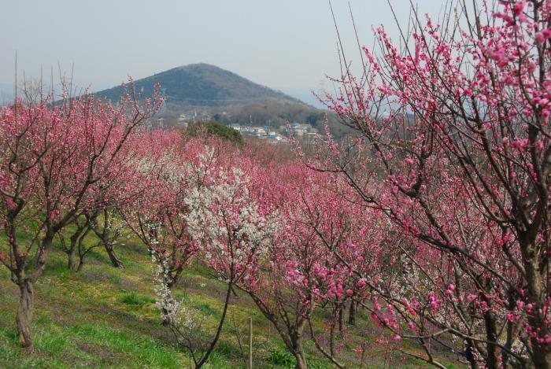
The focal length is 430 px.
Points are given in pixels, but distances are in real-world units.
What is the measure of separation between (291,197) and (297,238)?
29.6 feet

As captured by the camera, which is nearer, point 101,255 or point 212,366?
point 212,366

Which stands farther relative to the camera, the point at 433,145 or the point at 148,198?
the point at 148,198

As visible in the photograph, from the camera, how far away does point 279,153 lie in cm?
5141

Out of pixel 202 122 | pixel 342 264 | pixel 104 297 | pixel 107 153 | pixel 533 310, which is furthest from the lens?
pixel 202 122

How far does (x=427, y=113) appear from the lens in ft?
12.5

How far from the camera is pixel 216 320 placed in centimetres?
1321

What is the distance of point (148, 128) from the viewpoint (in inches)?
1305

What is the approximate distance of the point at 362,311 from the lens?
68.4 ft

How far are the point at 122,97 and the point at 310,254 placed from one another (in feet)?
23.0

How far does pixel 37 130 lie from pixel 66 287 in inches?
212

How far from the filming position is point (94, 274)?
1510 cm

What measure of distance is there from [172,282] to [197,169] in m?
3.67

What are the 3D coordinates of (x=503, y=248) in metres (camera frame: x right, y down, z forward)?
(1.89, 0.53, 3.54)

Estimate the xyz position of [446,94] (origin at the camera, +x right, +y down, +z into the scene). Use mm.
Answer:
(1611, -852, 4023)

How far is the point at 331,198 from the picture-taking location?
37.0 ft

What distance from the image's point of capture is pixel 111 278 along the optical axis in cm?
1503

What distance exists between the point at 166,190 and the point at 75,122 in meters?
4.75

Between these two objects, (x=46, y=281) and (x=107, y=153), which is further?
(x=107, y=153)

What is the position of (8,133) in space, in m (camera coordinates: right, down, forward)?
(-8.30, -1.59, 13.28)

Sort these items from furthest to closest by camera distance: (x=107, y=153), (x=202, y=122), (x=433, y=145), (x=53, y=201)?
(x=202, y=122) → (x=107, y=153) → (x=53, y=201) → (x=433, y=145)

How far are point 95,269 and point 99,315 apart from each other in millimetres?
5334

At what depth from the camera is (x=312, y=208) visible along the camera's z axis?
1339cm
